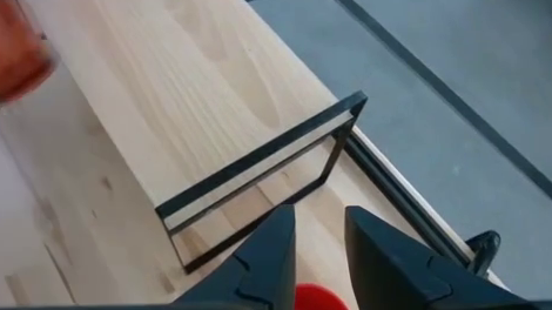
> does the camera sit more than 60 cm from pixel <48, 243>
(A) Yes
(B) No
B
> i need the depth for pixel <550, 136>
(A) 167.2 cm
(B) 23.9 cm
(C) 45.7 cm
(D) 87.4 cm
A
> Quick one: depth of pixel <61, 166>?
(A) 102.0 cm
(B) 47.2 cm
B
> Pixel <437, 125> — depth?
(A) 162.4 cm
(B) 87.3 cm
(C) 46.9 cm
A
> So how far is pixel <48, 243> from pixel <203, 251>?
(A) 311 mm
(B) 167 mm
B
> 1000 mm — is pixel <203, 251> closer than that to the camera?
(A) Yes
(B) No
A
